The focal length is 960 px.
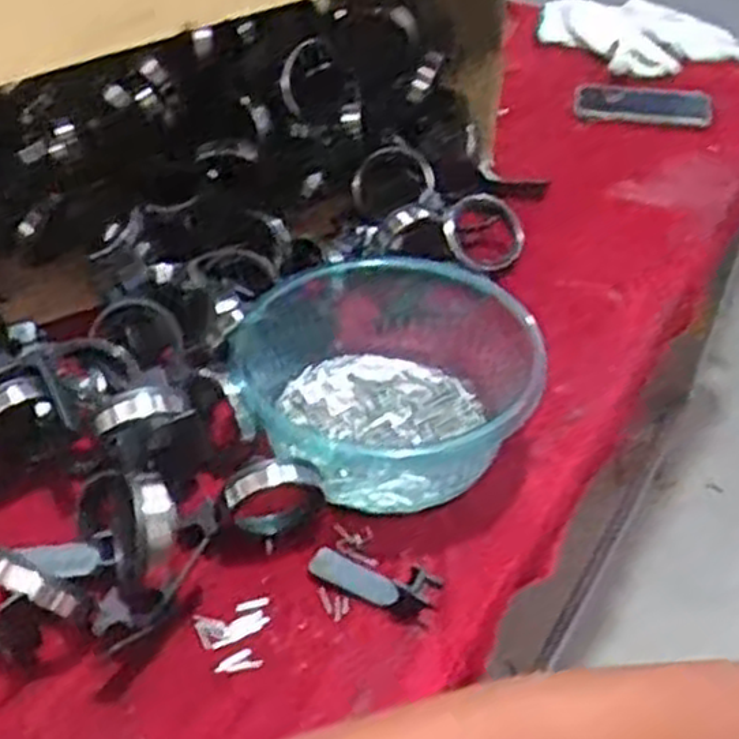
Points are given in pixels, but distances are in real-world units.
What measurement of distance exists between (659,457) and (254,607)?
5.285 ft

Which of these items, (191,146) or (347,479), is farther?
(191,146)

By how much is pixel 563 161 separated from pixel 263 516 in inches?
36.75

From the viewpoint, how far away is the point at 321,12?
3.037ft

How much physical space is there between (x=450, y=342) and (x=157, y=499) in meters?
0.346

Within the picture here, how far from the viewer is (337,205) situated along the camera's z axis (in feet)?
3.184

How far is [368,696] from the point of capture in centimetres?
59.1

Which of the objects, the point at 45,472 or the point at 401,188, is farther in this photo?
the point at 401,188

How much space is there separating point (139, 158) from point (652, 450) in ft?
4.773

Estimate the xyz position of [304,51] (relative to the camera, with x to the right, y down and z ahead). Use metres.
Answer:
(-0.063, -0.300, 0.938)

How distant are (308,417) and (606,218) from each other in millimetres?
503

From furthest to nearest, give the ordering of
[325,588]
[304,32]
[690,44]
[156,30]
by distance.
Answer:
1. [690,44]
2. [304,32]
3. [156,30]
4. [325,588]

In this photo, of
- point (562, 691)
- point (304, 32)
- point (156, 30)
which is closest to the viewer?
point (562, 691)

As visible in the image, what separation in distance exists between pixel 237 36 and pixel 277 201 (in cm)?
15.4

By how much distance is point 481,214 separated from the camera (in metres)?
0.968

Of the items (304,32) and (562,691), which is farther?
(304,32)

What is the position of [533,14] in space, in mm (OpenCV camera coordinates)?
(253, -549, 1573)

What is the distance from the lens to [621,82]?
139.8cm

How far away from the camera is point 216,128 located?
948 millimetres

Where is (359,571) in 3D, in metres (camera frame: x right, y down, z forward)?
(-0.007, 0.137, 0.645)

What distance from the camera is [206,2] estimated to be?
72.7 cm

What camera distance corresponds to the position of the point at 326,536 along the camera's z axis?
2.209 ft

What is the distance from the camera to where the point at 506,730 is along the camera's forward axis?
0.311m
